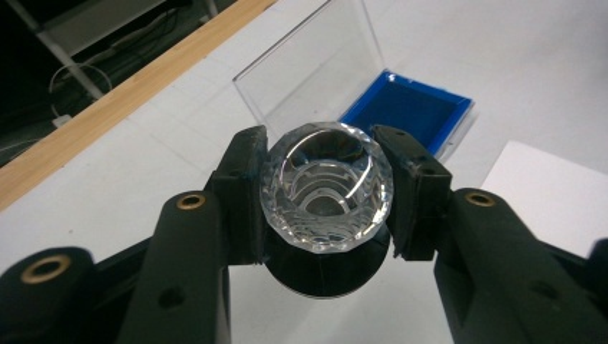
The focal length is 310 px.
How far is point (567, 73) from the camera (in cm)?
27.7
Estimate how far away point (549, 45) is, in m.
0.30
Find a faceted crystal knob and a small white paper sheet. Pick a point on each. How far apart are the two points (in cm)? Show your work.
Faceted crystal knob: at (326, 191), depth ≈ 9.6 cm
Small white paper sheet: at (554, 191), depth ≈ 21.8 cm
Difference across the image ≈ 17.1 cm
Depth difference = 21.8 − 9.6 = 12.2 cm
Straight-line distance = √(difference across the image² + depth difference²) = √(17.1² + 12.2²) = 21.0 cm
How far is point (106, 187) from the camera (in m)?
0.29
